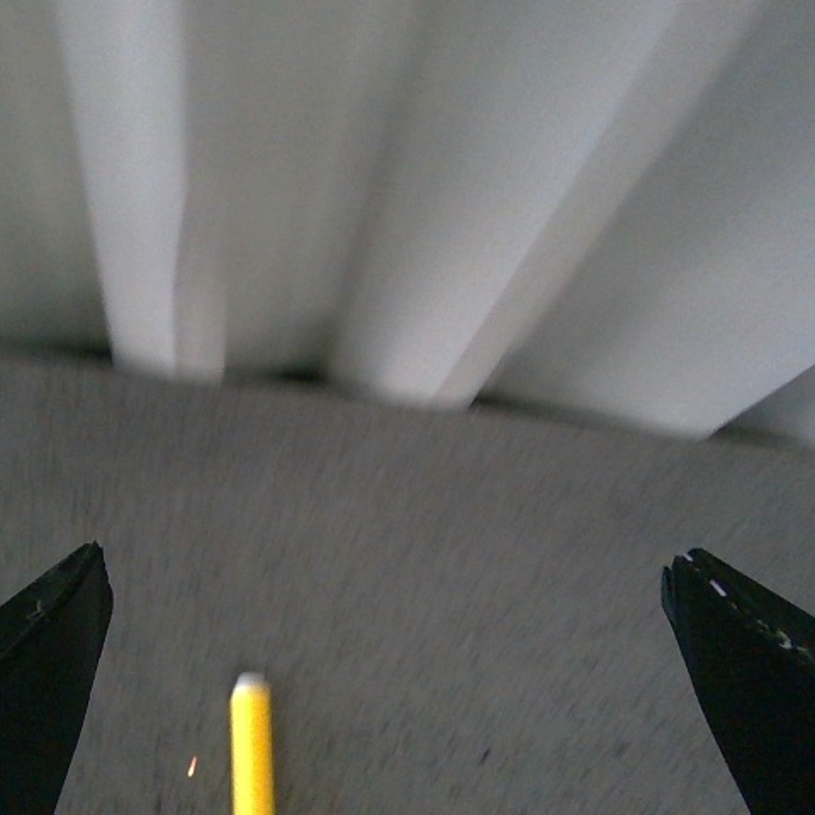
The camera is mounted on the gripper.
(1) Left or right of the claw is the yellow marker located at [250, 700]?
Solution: The yellow marker located at [250, 700]? left.
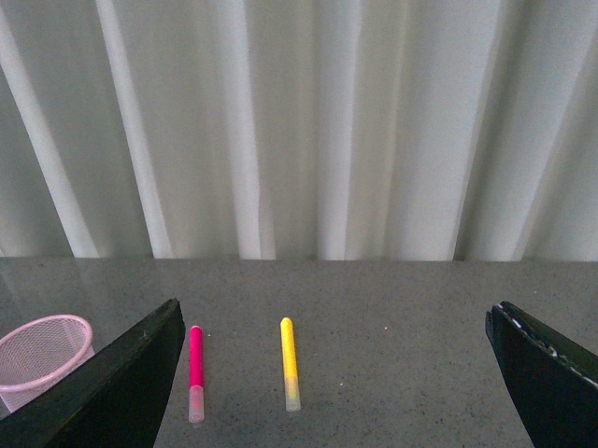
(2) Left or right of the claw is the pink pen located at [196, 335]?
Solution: The pink pen located at [196, 335]? left.
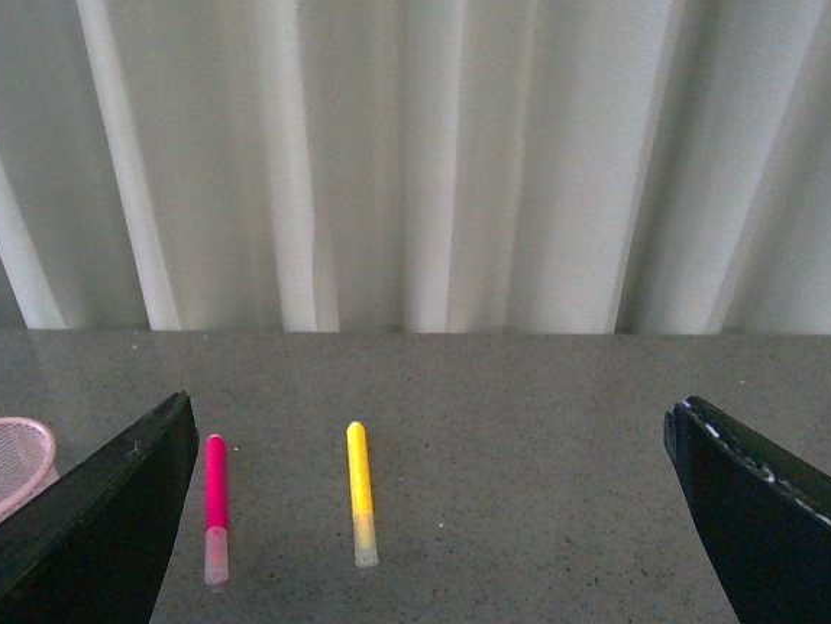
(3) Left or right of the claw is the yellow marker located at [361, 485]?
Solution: The yellow marker located at [361, 485]? left.
